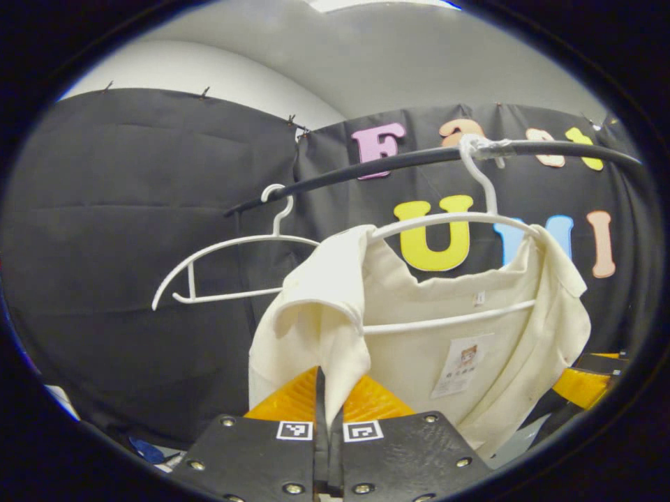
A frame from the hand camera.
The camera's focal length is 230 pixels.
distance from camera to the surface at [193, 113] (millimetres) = 756
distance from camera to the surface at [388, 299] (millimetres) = 183
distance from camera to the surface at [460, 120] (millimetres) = 763
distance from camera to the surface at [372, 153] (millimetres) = 1029
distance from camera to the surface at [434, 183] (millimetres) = 842
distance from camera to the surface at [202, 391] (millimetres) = 638
